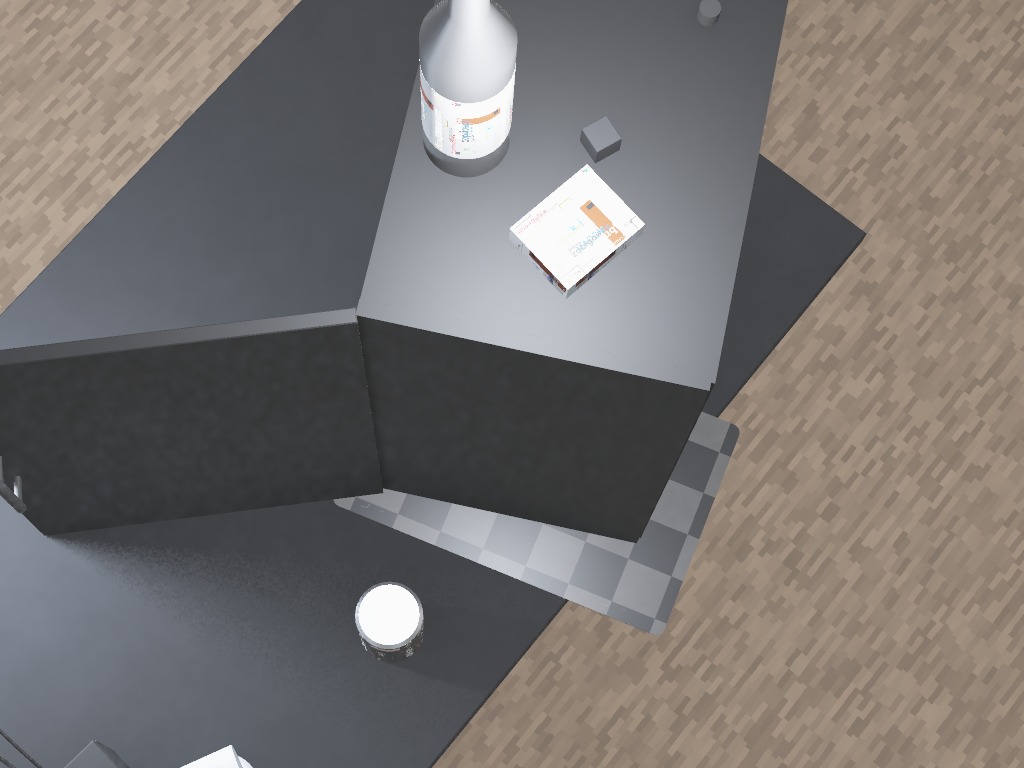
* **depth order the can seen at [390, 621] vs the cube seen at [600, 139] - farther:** can
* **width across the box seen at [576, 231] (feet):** 0.3
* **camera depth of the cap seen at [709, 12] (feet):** 5.4
